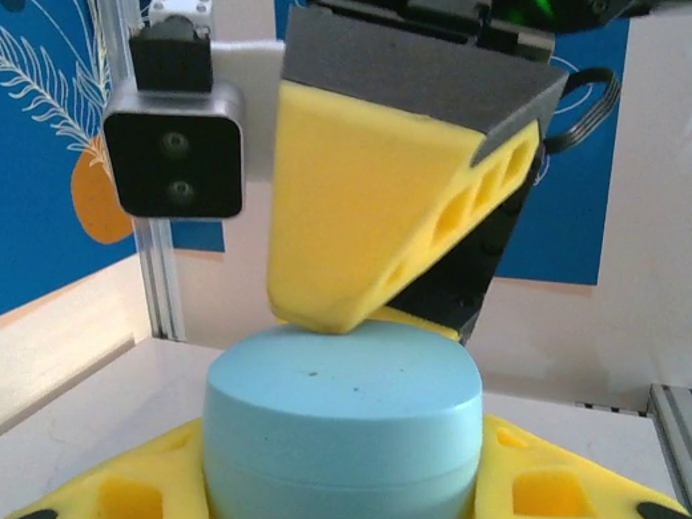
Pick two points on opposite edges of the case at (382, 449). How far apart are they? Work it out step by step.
Physical size ≈ 3.7 cm
Edges: (204, 449), (479, 449)
Apparent size = 479 - 204 = 275 px
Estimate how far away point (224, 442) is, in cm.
6.6
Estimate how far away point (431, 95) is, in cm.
8.8
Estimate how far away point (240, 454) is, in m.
0.064
